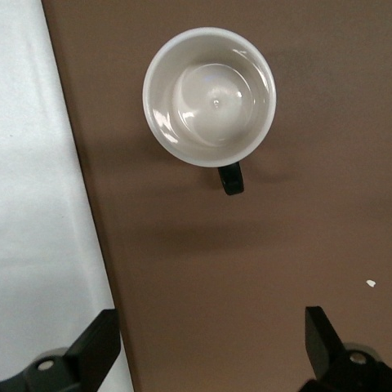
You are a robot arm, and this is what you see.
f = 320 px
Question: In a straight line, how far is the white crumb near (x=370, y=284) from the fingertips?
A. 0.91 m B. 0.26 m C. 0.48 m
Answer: B

